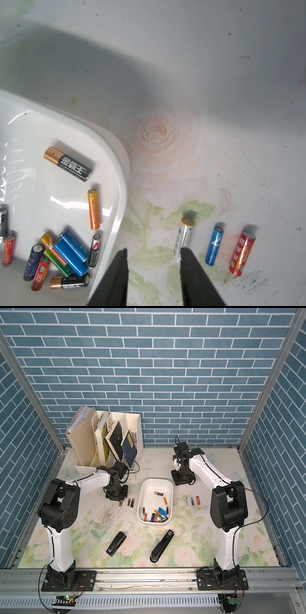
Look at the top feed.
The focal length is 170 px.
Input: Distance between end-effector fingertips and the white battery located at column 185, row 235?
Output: Looks like 104 millimeters.
